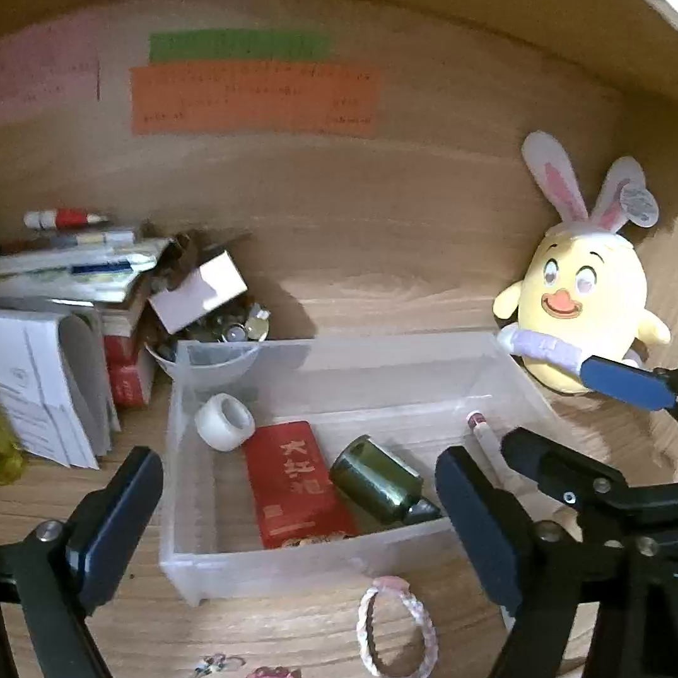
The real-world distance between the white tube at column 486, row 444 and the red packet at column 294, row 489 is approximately 165 millimetres.
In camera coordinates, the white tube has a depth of 288 millimetres.
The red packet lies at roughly 246 millimetres from the camera.
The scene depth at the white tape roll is 260 millimetres.
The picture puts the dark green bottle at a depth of 226 millimetres.
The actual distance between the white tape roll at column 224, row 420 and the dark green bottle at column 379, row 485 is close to 112 millimetres.
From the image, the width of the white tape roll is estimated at 39 millimetres.
